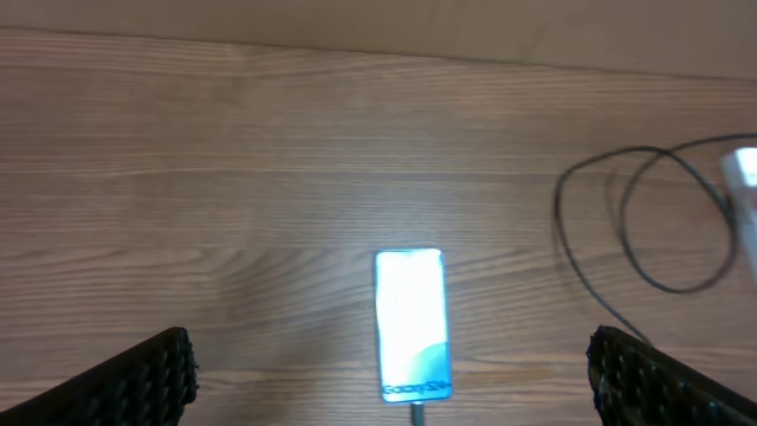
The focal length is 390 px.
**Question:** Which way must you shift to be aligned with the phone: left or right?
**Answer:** That's right.

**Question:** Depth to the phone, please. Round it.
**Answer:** That's 42 centimetres.

